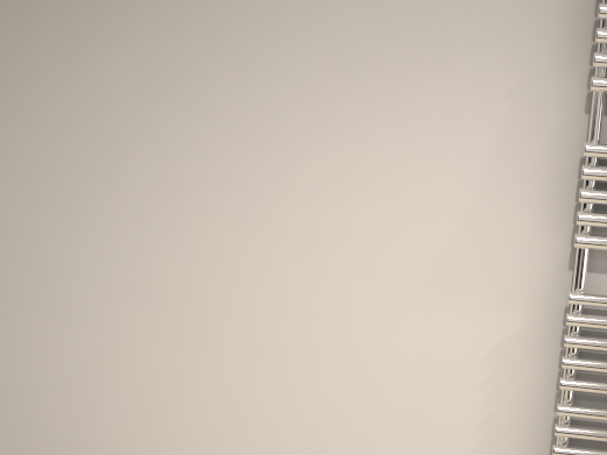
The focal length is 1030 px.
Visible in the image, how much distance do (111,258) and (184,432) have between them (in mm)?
316

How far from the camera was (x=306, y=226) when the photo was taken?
5.35ft

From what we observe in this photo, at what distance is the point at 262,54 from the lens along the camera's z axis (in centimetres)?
158

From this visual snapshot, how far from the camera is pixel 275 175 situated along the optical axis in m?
1.62

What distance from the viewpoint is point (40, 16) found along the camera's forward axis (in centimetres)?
164

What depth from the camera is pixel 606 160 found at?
1.51 metres

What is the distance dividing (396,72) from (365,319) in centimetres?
40

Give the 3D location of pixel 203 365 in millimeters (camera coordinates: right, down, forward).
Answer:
(-163, 227, 1726)

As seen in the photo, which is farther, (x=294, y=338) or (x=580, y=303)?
(x=294, y=338)

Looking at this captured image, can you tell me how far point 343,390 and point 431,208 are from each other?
0.34 metres

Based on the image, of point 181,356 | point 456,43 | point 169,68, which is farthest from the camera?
point 181,356

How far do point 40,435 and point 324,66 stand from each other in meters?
0.81

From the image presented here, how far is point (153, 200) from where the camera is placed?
1674mm

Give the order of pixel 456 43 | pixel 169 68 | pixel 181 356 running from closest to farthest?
1. pixel 456 43
2. pixel 169 68
3. pixel 181 356

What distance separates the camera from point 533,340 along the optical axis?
160cm

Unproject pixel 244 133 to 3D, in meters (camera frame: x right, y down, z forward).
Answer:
(-0.09, -0.15, 1.62)

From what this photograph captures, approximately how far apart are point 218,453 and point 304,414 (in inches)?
6.6

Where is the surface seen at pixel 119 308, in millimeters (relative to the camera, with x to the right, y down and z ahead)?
(-300, 133, 1731)

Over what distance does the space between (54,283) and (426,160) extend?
0.65 m

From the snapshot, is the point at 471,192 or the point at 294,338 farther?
the point at 294,338

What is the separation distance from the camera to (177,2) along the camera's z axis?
1.59 m

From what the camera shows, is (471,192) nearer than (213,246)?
Yes

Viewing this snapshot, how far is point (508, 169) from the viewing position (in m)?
1.54
